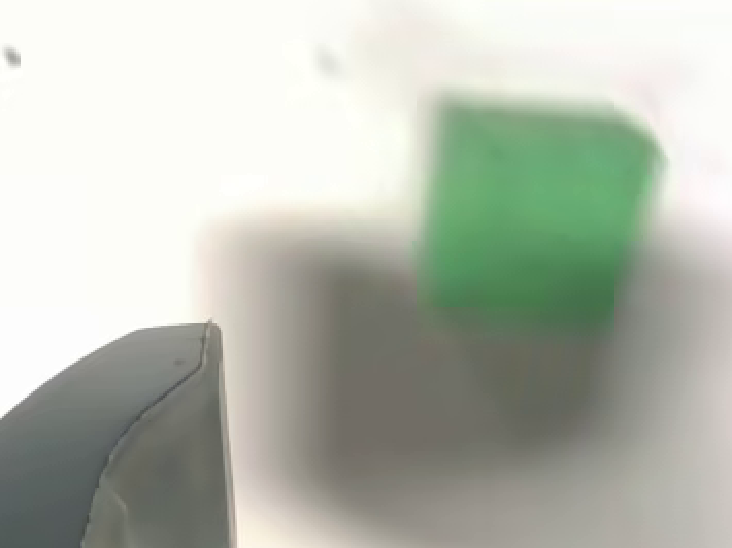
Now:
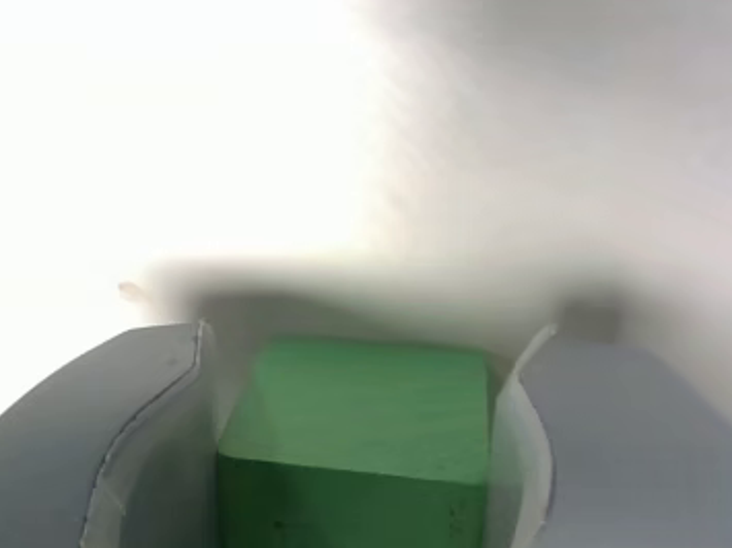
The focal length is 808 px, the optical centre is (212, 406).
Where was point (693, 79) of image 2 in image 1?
out of view
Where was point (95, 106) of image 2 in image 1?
out of view
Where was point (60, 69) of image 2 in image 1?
out of view
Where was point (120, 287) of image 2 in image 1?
[321, 60]
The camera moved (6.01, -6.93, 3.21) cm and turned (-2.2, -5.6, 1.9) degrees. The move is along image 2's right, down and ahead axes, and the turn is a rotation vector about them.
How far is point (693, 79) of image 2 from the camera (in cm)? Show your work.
Match in image 1: out of view, so can't triangulate
Estimated depth ~ 11.3 cm
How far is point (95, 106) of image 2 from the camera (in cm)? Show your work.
Match in image 1: out of view, so can't triangulate
Estimated depth ~ 13.7 cm
